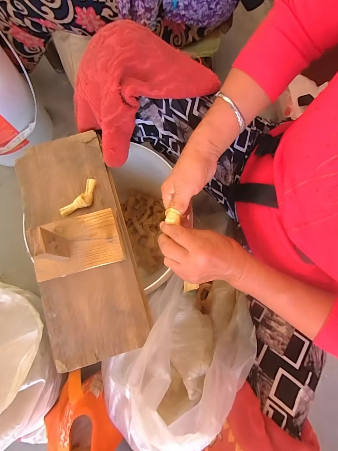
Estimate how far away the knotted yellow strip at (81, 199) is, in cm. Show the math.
Endpoints: (96, 180), (62, 216)
Physical size ≈ 8.5 cm
Apparent size = sqrt((96 - 62)^2 + (216 - 180)^2) = 50 px
Focal length ≈ 220 px
Distance = focal length * physical size / apparent size = 220 * 8.5 / 50 = 37.4 cm
